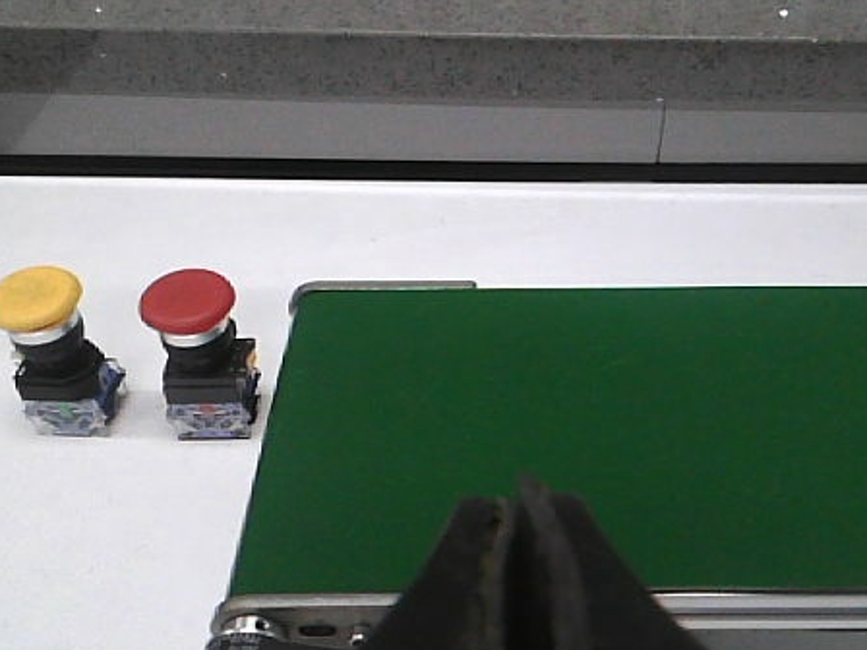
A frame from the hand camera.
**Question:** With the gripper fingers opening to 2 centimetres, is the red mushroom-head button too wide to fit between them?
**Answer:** Yes.

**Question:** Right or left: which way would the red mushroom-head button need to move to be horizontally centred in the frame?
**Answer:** Right.

